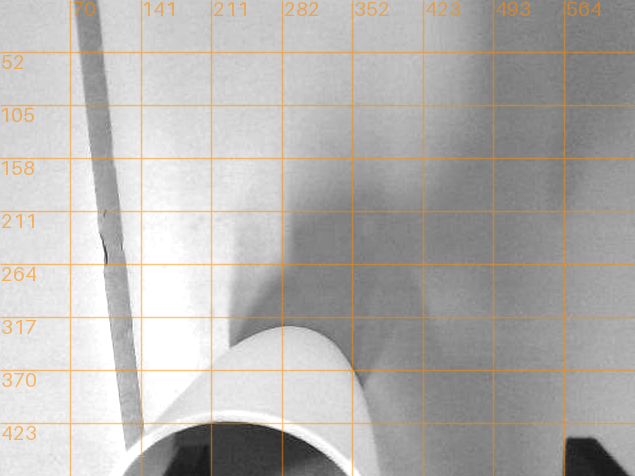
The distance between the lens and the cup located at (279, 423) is 0.143 metres.
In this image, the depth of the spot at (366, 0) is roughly 0.202 metres.
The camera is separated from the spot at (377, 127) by 0.211 metres.
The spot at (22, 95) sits 0.222 metres from the camera.
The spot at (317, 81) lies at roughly 0.210 metres from the camera.
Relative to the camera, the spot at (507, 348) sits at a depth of 0.223 metres.
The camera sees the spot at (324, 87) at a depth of 0.210 metres.
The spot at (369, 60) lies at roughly 0.206 metres from the camera.
